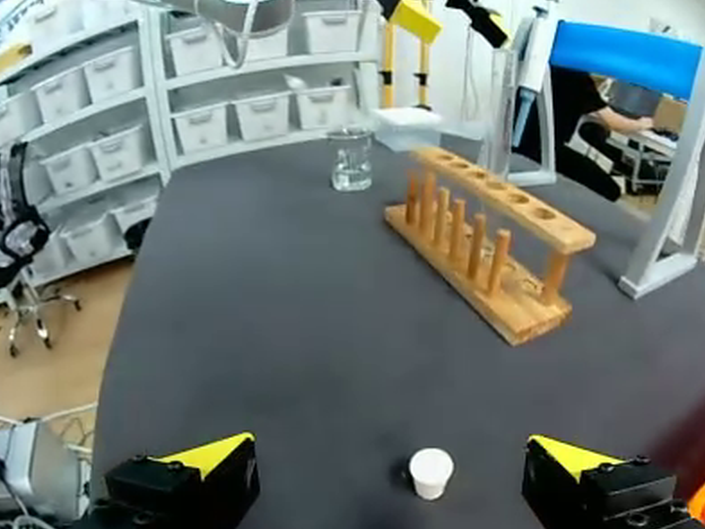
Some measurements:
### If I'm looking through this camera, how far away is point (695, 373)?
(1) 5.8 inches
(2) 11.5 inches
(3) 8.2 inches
(3) 8.2 inches

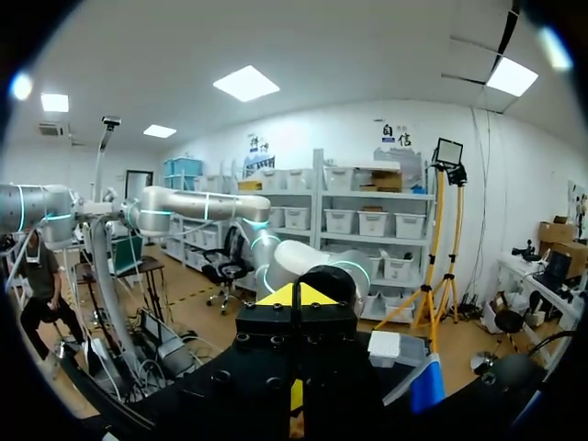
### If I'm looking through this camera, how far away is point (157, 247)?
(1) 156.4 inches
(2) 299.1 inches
(1) 156.4 inches

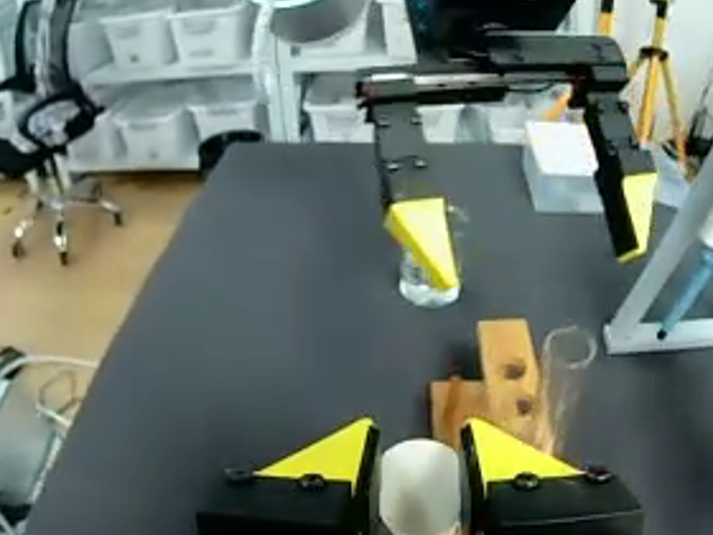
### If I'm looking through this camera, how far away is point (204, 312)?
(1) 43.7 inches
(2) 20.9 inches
(2) 20.9 inches

